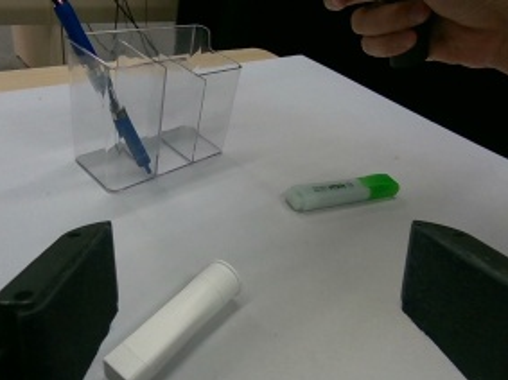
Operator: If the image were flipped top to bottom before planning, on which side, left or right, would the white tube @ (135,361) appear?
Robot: left
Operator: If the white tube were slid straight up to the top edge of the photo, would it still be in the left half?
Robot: yes
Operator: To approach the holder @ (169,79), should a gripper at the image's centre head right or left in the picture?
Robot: left
